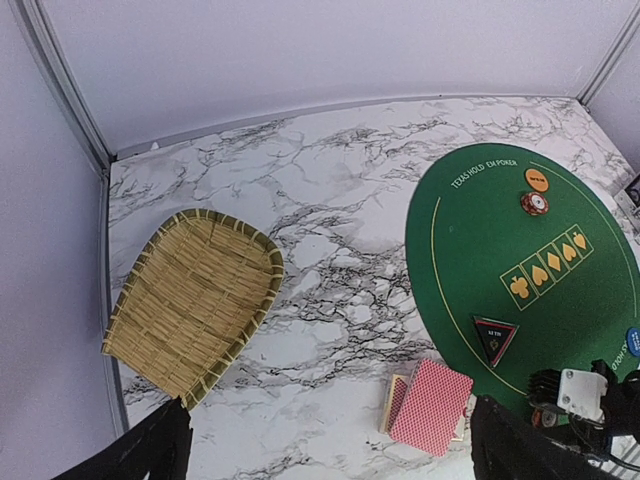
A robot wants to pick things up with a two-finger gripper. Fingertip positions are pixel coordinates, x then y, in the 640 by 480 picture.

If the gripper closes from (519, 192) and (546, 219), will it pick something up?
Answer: Yes

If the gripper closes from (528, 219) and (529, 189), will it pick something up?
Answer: Yes

